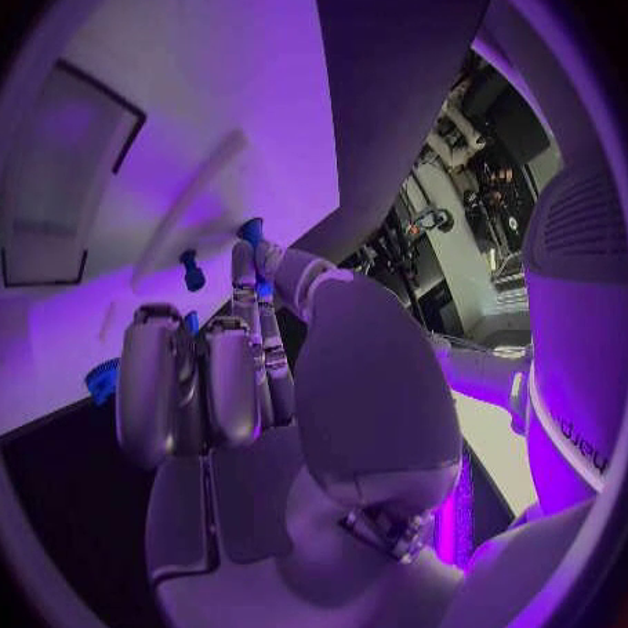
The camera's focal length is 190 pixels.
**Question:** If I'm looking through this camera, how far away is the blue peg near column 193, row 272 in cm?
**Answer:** Approximately 10.8 cm.

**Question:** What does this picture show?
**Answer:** A robot hand reaches over a pale surface with small blue parts on it, under purple light.

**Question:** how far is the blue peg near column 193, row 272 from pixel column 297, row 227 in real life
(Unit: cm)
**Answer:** Approximately 12.7 cm.

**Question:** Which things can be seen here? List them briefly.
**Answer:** A jointed robot hand, several small blue pieces, a pale work surface with black corner marks, part of a robot arm, and some cluttered equipment in the background.

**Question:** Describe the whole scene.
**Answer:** A wide, round view looks along a robot hand with jointed fingers, lit in strong purple. Its fingers are by a blue part over a pale surface, with other blue pieces nearby. Part of a robot arm is on the right, and equipment clutters the background.

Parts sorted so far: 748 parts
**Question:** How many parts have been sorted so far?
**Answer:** 748 parts

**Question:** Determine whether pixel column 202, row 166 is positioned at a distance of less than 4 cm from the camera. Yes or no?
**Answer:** No.

